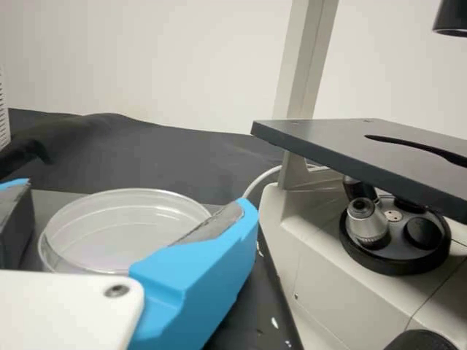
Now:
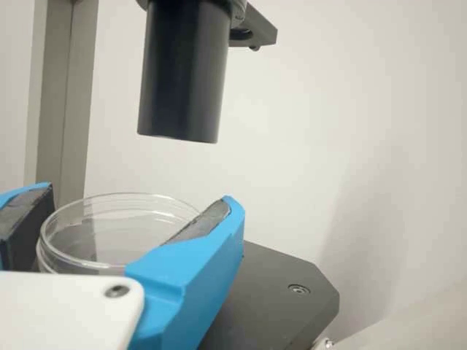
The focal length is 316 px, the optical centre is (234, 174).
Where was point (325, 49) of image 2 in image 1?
out of view
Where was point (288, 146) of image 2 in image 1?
out of view
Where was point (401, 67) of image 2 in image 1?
out of view
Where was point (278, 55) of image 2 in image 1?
out of view
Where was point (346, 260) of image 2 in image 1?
out of view
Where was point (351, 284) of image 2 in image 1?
out of view
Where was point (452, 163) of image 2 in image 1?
out of view
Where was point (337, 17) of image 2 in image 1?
out of view
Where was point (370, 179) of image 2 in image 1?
out of view
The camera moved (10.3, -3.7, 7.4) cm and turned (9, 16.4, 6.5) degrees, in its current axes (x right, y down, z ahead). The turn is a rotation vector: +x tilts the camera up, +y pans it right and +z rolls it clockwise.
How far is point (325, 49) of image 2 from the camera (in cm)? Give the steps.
Same point in image 1: out of view, so can't triangulate
Estimated depth ≈ 42.1 cm
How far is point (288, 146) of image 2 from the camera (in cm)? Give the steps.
Same point in image 1: out of view, so can't triangulate
Estimated depth ≈ 47.1 cm
